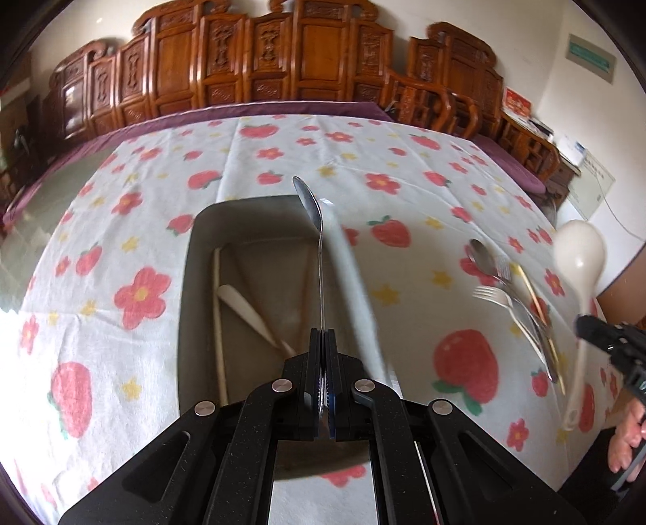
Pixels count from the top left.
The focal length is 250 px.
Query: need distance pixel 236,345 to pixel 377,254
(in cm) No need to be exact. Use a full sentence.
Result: The distance from pixel 236,345 to pixel 377,254 is 17 cm.
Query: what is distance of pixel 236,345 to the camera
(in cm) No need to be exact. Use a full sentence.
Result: Relative to the camera, pixel 236,345 sits at a depth of 18 cm.
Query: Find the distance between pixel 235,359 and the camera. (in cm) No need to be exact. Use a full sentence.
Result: From the viewpoint of this photo, pixel 235,359 is 17 cm away.
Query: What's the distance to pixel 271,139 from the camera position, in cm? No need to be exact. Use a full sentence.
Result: Pixel 271,139 sits 40 cm from the camera.
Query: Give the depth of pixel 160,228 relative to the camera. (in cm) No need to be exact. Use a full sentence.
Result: The range from the camera to pixel 160,228 is 25 cm.
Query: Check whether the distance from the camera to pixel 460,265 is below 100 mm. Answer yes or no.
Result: no
